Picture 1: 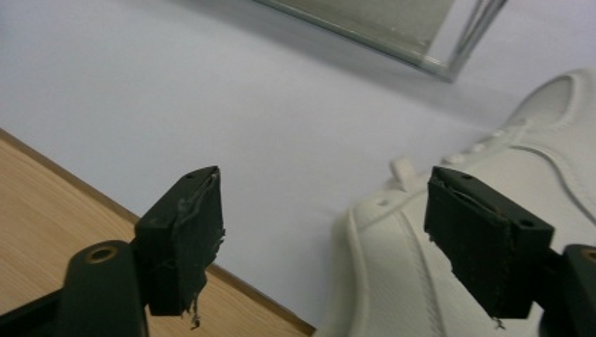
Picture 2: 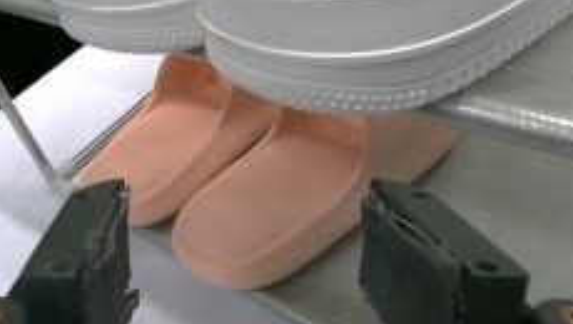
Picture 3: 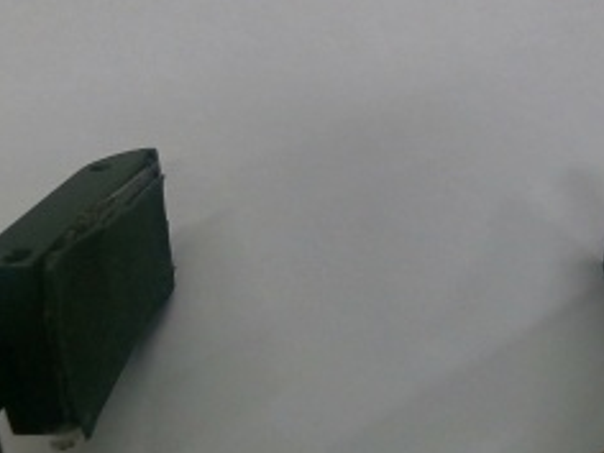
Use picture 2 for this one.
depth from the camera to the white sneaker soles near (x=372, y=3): From the lens, the white sneaker soles near (x=372, y=3) are about 12.6 centimetres away.
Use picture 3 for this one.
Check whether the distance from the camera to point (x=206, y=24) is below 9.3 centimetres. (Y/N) N.
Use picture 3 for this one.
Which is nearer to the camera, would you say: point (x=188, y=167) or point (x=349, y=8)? Comparing how far point (x=188, y=167) and point (x=349, y=8) are from the camera, the nearer is point (x=188, y=167).
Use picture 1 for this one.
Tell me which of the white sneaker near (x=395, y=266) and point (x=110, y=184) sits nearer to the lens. Looking at the white sneaker near (x=395, y=266) and point (x=110, y=184), the camera sits closer to the white sneaker near (x=395, y=266).
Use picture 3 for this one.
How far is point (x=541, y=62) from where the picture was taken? Seen from the camera, point (x=541, y=62) lies at a depth of 12.6 centimetres.
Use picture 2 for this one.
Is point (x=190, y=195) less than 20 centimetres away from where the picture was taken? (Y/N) N.
